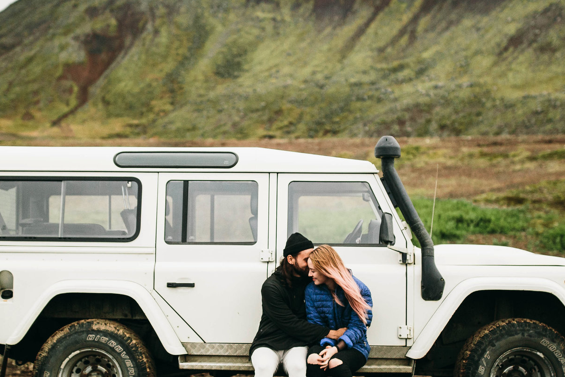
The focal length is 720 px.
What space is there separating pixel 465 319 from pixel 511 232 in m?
18.0

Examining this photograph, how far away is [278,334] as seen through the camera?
5664 mm

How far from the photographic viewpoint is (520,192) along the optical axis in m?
29.6

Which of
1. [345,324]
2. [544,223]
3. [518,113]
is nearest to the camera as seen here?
[345,324]

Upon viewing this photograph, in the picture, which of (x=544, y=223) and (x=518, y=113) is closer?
(x=544, y=223)

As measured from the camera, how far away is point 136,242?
6063 mm

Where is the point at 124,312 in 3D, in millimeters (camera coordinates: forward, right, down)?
(6208, -1362, 1074)

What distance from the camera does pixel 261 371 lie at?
562 centimetres

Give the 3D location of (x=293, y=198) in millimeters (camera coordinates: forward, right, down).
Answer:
(6066, 96, 91)

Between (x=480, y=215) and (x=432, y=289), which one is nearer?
(x=432, y=289)

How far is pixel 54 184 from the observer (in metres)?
6.19

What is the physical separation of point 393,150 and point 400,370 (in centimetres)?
183

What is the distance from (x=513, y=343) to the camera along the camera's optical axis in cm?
585

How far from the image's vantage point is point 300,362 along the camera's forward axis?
564cm

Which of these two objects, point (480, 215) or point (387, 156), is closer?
point (387, 156)

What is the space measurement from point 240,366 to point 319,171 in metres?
1.76

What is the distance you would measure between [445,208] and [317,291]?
20907mm

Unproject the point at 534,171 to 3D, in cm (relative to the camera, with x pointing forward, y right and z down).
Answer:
(3622, 1268, -84)

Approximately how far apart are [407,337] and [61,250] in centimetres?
299

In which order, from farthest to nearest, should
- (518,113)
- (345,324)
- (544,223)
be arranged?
(518,113) → (544,223) → (345,324)

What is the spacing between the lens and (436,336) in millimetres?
5874

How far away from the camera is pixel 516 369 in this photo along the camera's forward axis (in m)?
6.06

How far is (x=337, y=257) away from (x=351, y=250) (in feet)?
1.34
